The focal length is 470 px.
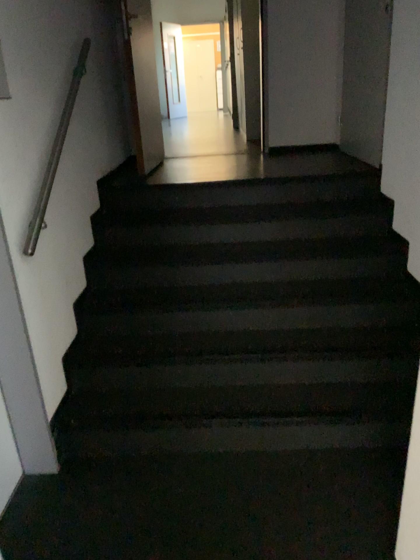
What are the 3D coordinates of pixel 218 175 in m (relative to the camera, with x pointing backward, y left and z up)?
(-3.41, -0.07, 0.72)

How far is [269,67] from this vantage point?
393cm

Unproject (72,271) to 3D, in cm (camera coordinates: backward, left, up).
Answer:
(-254, 74, 1)

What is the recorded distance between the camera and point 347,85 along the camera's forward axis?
3518 millimetres

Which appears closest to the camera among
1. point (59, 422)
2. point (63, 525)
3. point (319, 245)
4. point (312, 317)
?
point (63, 525)

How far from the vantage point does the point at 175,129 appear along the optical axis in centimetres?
428

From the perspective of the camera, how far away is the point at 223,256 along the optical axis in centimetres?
281

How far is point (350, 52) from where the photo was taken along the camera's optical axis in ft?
11.2

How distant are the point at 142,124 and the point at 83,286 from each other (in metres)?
1.63

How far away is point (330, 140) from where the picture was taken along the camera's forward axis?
163 inches

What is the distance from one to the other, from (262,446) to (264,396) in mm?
227

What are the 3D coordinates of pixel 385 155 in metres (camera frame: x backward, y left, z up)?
(-2.79, -1.04, 0.70)

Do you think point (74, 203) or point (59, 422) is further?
point (74, 203)

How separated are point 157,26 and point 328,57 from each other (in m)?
1.43

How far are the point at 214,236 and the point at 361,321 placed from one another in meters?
1.00

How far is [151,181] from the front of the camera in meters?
3.47

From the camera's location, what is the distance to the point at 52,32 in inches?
91.8

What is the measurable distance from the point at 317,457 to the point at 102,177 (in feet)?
7.48

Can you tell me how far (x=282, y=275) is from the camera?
2691 mm

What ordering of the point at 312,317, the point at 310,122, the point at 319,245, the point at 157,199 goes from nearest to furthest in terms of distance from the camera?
1. the point at 312,317
2. the point at 319,245
3. the point at 157,199
4. the point at 310,122

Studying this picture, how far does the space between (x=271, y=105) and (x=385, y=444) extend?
9.79 feet

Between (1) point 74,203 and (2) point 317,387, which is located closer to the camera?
(2) point 317,387

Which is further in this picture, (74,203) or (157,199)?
(157,199)
